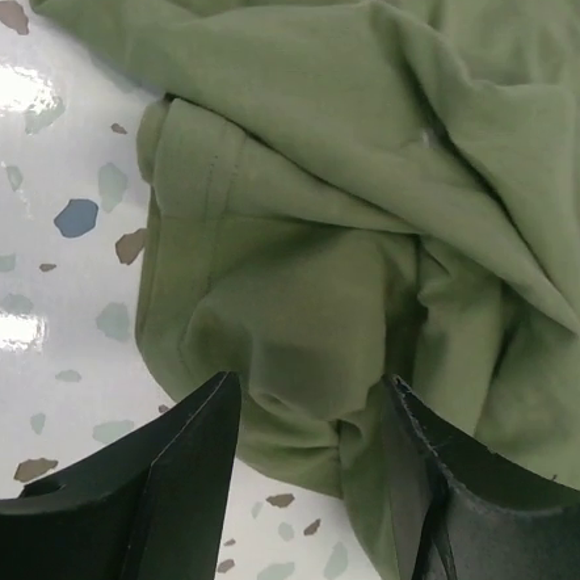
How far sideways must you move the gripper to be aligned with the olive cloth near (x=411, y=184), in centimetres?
Right: 3.1 cm.
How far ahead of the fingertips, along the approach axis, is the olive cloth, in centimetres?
4.6 cm.
